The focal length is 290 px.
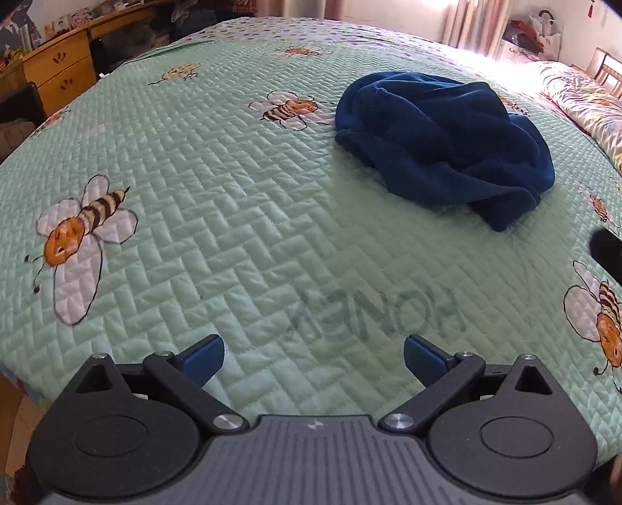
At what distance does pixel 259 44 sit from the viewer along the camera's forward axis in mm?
640

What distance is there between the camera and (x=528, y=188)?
24.0cm

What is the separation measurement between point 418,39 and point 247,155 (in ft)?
4.401

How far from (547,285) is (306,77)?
49.0cm

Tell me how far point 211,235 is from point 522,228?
31.1 cm

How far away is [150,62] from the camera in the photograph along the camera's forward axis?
1.775 ft

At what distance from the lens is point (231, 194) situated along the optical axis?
0.247 m

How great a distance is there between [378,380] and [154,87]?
23.64 inches

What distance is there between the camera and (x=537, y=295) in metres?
0.207

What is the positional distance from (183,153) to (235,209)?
0.124 m

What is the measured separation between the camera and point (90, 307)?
16.9 centimetres

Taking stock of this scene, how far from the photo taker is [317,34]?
769 millimetres

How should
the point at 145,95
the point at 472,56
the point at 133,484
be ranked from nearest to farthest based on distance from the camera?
the point at 133,484 < the point at 145,95 < the point at 472,56

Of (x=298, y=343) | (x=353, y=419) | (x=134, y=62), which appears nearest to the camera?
(x=353, y=419)

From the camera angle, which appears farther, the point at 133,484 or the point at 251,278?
the point at 251,278

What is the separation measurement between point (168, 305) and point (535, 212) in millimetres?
396

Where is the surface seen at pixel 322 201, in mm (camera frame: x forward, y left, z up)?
(247, -7, 57)

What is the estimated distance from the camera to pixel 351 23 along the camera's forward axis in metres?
1.042

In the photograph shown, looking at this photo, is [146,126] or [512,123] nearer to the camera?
[512,123]

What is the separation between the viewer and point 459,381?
0.249 ft

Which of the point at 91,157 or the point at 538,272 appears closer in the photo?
the point at 538,272

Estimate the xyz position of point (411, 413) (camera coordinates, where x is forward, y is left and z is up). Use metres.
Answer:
(0.064, -0.024, -0.036)

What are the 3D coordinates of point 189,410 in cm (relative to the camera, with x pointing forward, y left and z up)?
(6.5, 3.3, -3.7)
